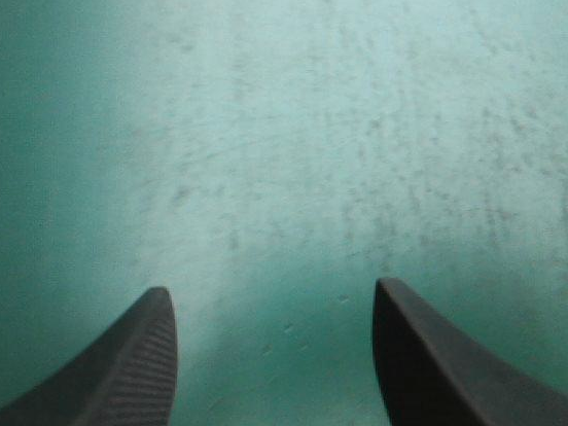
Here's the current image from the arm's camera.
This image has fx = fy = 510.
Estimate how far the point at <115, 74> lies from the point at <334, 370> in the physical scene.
7.1 in
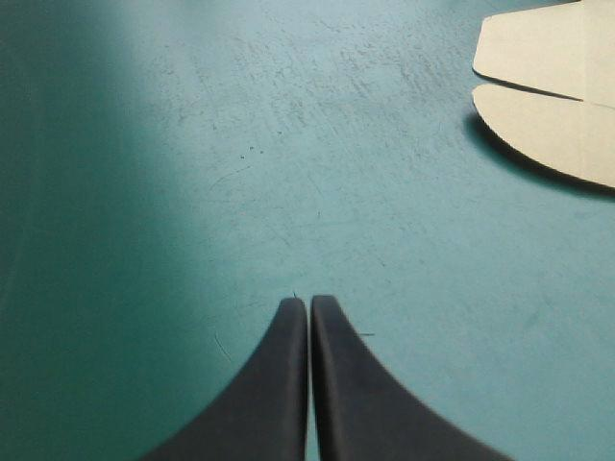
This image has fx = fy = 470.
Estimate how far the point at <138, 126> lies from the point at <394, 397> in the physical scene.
15.6 in
